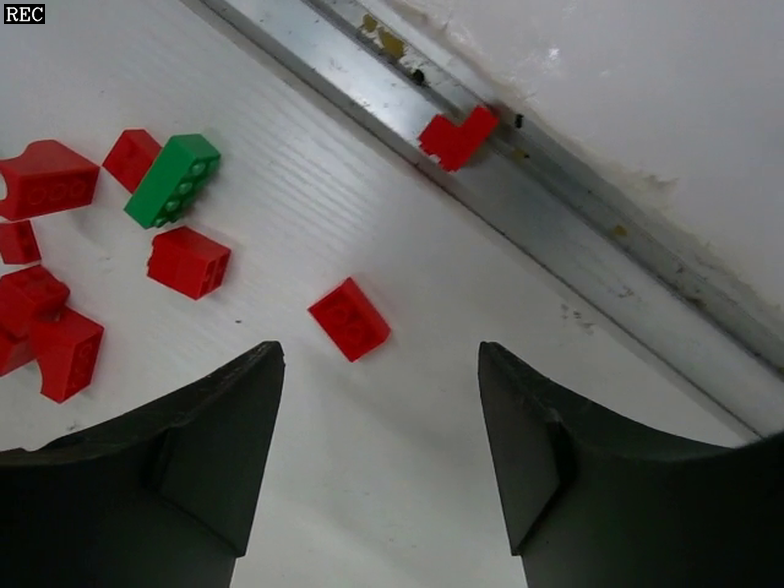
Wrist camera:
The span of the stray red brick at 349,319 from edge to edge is 24 millimetres.
